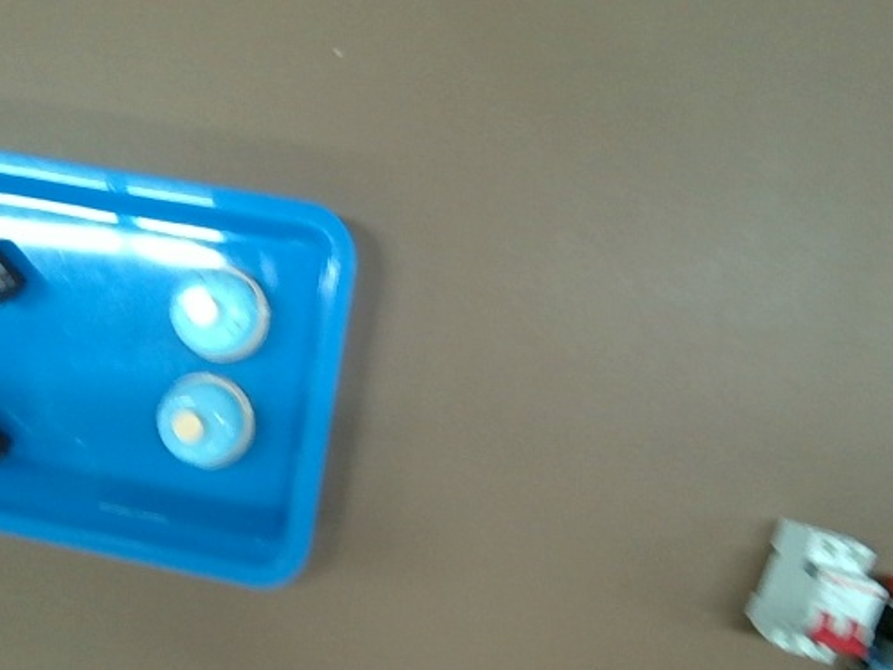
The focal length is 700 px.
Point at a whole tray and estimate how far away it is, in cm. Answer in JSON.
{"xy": [296, 541], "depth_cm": 47.4}
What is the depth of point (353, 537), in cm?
50.3
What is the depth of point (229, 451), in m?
0.470
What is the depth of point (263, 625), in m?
0.521
